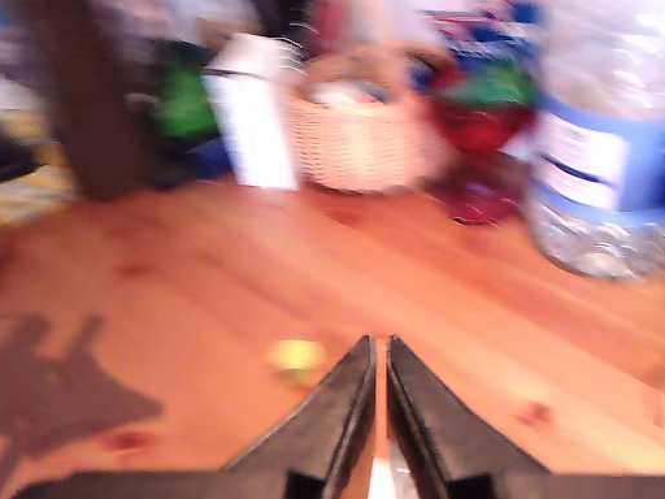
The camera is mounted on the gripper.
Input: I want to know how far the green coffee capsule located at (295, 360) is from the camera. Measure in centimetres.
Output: 49.9cm
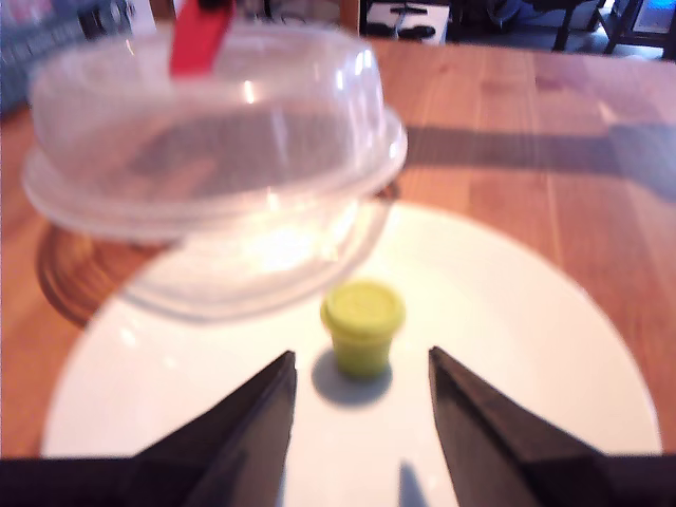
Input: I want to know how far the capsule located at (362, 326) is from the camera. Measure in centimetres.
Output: 16.5cm
